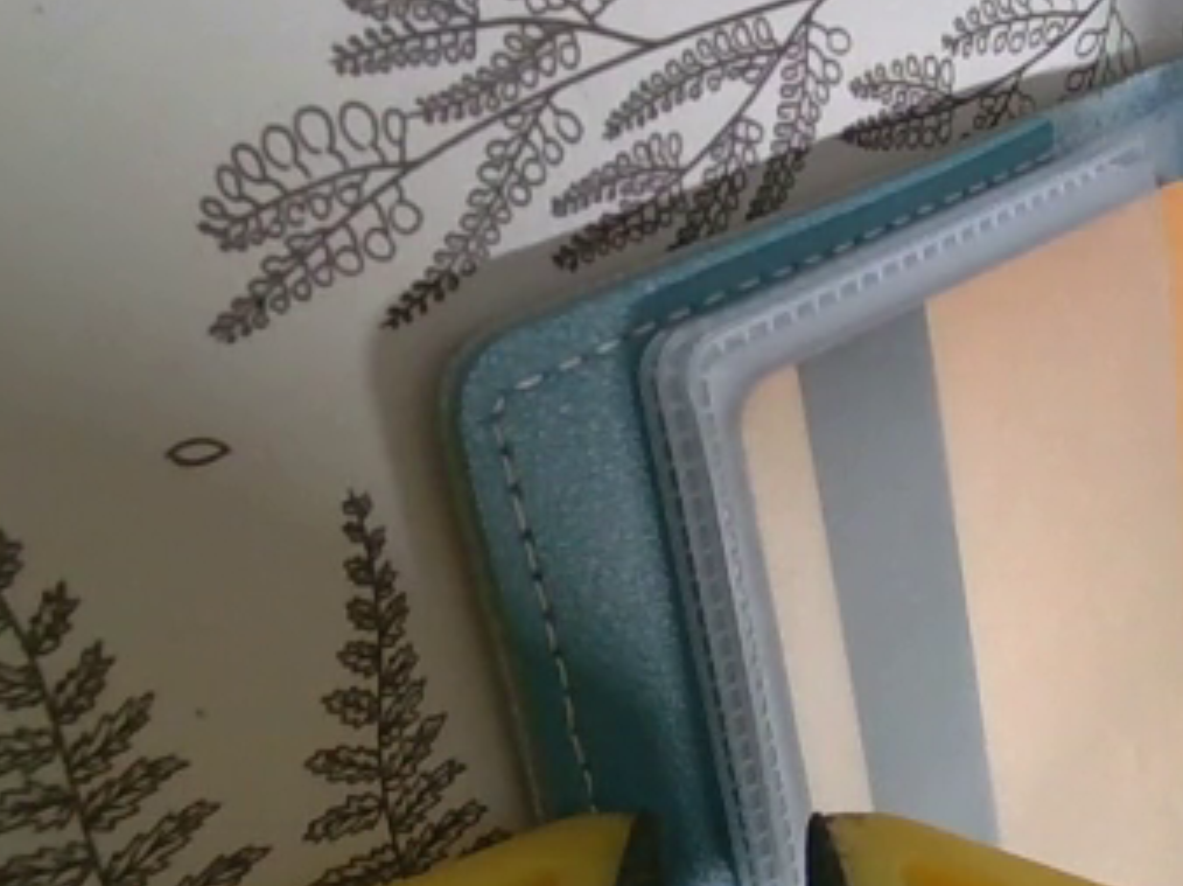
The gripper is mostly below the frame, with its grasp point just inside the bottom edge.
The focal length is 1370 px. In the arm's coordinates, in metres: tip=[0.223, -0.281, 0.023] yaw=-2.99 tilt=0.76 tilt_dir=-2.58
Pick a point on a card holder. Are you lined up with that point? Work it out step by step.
Card holder: at (544, 583)
Where the gripper would land, going straight down: (733, 869)
Gap right in the image ≈ -0.011 m
Gap up in the image ≈ 0.022 m
Image right, in the arm's axes = (cos(yaw), sin(yaw)) = (cos(-2.99), sin(-2.99)) = (-0.989, -0.151)
Image up, in the arm's axes = (-sin(yaw), cos(yaw)) = (0.151, -0.989)
Move = gap right × image right + gap up × image up = -0.011 × (-0.989, -0.151) + 0.022 × (0.151, -0.989) = (0.014, -0.020) m
Target = tip + move = (0.223, -0.281) + (0.014, -0.020) = (0.237, -0.301) m
Distance to move = √(0.014² + (-0.020)²) = 0.024 m
Lined up (within 0.02 m)? 0.024 ≥ 0.02, so no
